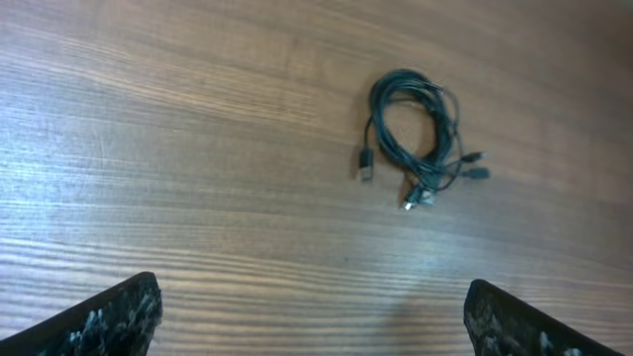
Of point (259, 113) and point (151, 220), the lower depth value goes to point (151, 220).
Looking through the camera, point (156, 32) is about 28 cm away.
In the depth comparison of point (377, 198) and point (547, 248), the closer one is point (377, 198).
